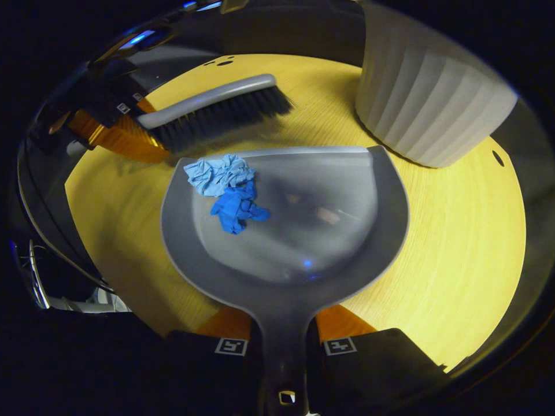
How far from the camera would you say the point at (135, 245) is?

16.5 centimeters

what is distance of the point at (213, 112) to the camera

12.3 centimeters

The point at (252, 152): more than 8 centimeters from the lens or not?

yes

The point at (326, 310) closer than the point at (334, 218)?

yes

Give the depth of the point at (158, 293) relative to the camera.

14.3 centimeters

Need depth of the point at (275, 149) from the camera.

16.6 centimeters

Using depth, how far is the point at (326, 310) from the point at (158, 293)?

16.4 centimeters

